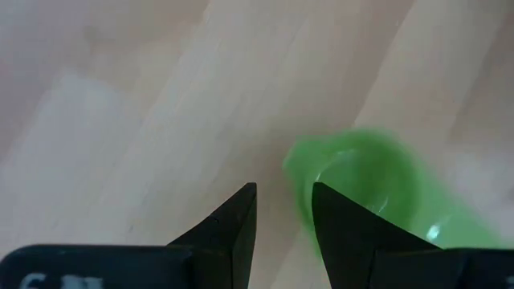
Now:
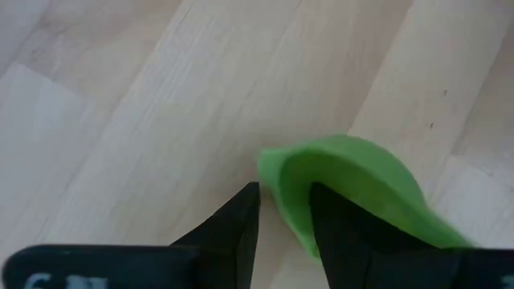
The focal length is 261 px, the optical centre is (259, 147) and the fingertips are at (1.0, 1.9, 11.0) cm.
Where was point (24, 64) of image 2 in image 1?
[71, 67]
